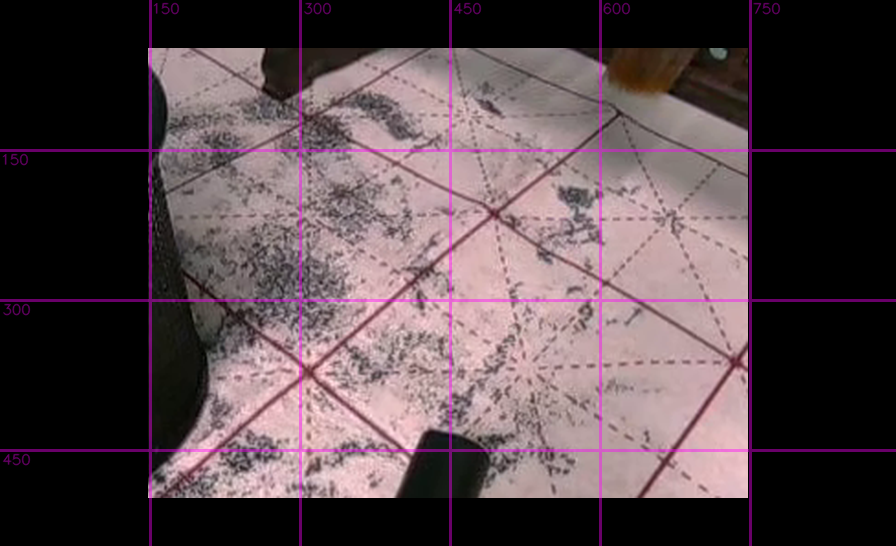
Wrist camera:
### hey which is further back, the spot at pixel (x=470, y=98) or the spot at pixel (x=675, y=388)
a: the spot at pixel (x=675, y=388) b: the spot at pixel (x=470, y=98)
b

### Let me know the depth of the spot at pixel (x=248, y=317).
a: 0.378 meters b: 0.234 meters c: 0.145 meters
b

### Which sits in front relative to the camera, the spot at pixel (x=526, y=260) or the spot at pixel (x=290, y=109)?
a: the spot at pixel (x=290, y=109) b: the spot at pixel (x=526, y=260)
b

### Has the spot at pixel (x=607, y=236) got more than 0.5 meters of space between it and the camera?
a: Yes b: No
b

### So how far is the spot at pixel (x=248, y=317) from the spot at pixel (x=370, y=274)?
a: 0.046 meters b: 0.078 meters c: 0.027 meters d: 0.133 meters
a

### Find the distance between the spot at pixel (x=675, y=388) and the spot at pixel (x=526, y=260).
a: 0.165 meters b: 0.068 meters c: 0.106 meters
b

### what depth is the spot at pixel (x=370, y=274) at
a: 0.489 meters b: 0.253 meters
b

